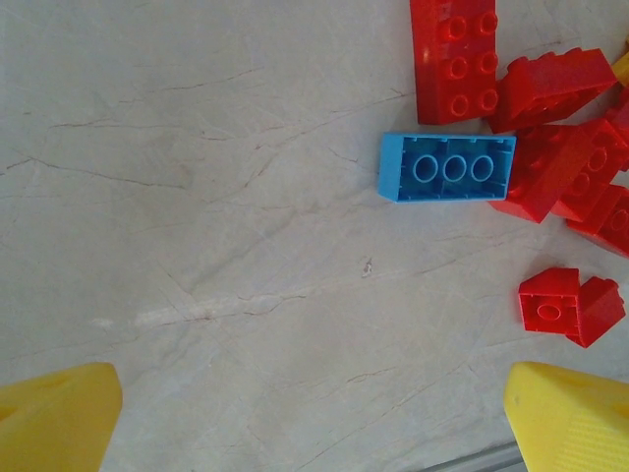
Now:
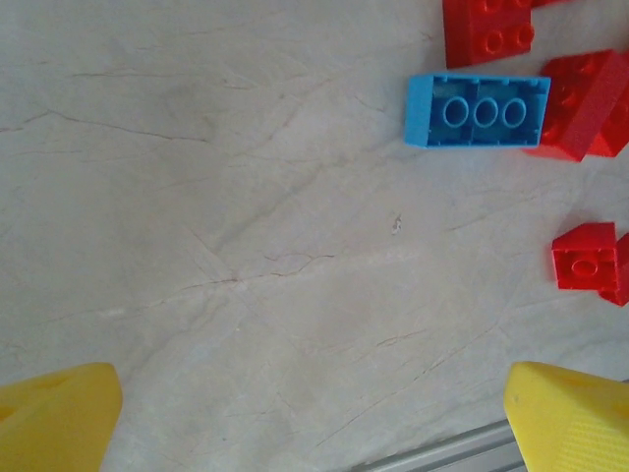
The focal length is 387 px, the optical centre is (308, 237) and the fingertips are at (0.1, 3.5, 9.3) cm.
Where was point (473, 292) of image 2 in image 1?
[442, 332]
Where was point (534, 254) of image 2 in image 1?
[501, 296]
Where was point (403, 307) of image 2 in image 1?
[373, 345]
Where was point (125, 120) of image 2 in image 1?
[105, 167]
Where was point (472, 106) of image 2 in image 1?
[441, 163]
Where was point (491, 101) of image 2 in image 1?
[460, 158]
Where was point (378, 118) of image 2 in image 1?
[351, 168]
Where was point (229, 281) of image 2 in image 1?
[202, 320]
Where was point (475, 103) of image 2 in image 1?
[444, 160]
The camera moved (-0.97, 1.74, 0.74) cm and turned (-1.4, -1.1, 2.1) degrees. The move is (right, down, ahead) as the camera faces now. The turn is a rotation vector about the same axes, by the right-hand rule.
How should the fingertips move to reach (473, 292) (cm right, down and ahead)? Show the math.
In image 1: (442, 332)
Lens distortion: small
Corrected for the turn = (442, 332) rotated by (1.4, 1.1, -2.1) degrees = (453, 318)
Disparity in y = 318 − 292 = 26 px
Pixels from centre = 318 − 237 = 81 px
Depth = (focal length × move down − pixels from centre × move ahead) ÷ disparity = (387 × 1.74 − 81 × 0.74) ÷ 26 = (673.38 − 59.94) ÷ 26 = 613.44 ÷ 26 = 23.6 cm
Right of the camera = (x − centre x) × depth ÷ focal length = (473 − 308) × 23.6 ÷ 387 = 10.1 cm
Down from the camera = (y − centre y) × depth ÷ focal length = (292 − 237) × 23.6 ÷ 387 = 3.4 cm
From the fingertips = (right, down, depth) − fingertips = (10.1, 3.4, 23.6) − (0.1, 3.5, 9.3) = (10.0, -0.1, 14.3) cm
If I closed now, would that point be between the fingertips? no
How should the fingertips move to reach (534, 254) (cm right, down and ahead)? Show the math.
In image 1: (501, 296)
Lens distortion: small
Corrected for the turn = (501, 296) rotated by (1.4, 1.1, -2.1) degrees = (512, 280)
Disparity in y = 280 − 254 = 26 px
Pixels from centre = 280 − 237 = 43 px
Depth = (focal length × move down − pixels from centre × move ahead) ÷ disparity = (387 × 1.74 − 43 × 0.74) ÷ 26 = (673.38 − 31.82) ÷ 26 = 641.56 ÷ 26 = 24.7 cm
Right of the camera = (x − centre x) × depth ÷ focal length = (534 − 308) × 24.7 ÷ 387 = 14.4 cm
Down from the camera = (y − centre y) × depth ÷ focal length = (254 − 237) × 24.7 ÷ 387 = 1.1 cm
From the fingertips = (right, down, depth) − fingertips = (14.4, 1.1, 24.7) − (0.1, 3.5, 9.3) = (14.3, -2.4, 15.4) cm
If I closed now, would that point be between the fingertips? no
